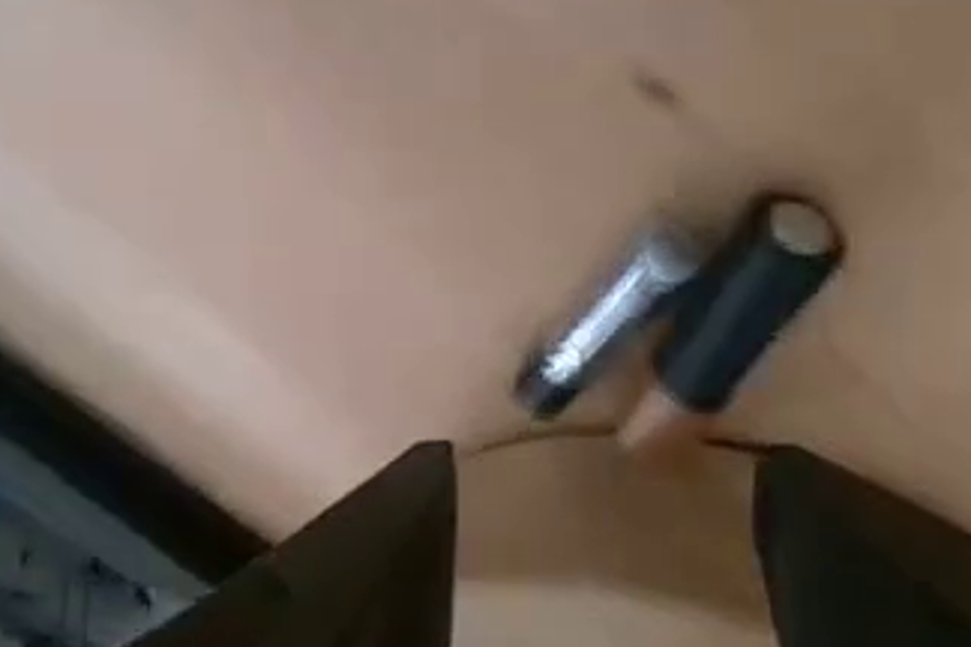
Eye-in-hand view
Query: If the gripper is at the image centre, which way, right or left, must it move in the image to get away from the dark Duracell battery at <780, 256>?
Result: left
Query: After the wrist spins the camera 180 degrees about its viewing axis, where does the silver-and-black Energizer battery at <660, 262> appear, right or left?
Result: left
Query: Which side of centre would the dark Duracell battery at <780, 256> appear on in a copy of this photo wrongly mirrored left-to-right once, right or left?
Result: left
